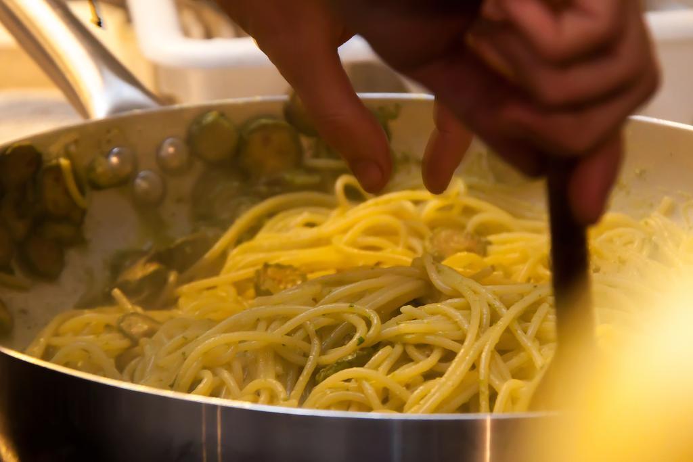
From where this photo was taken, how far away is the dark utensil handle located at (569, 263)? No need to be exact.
51 cm.
